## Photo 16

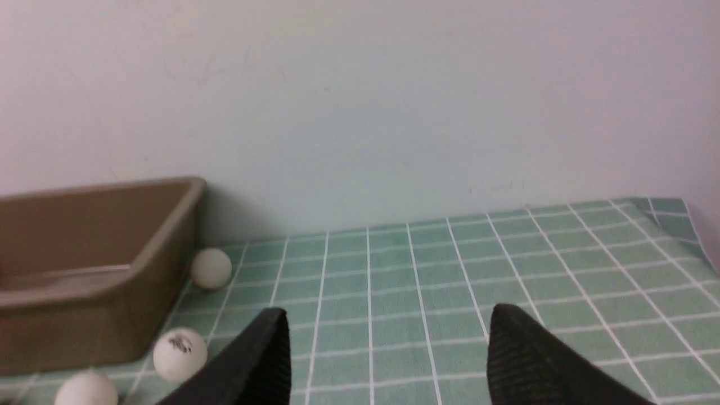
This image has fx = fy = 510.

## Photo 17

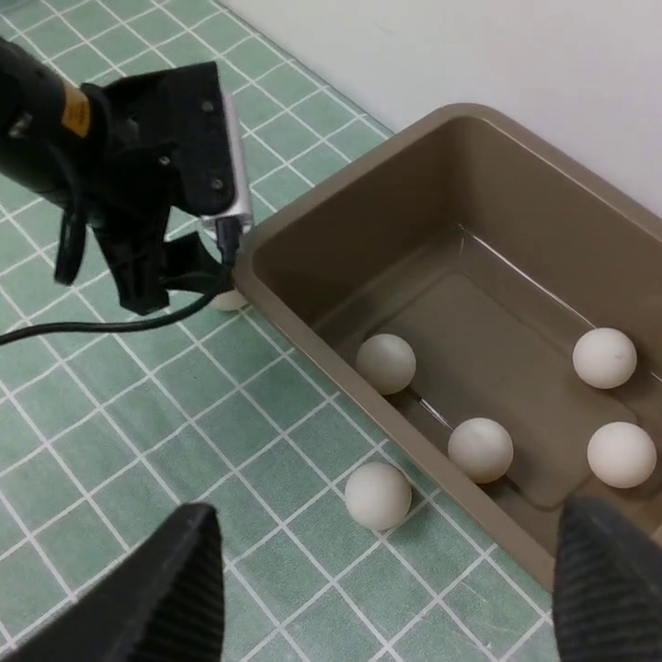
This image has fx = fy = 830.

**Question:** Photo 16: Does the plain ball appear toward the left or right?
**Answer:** left

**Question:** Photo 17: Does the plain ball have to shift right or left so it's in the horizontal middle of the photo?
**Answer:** left

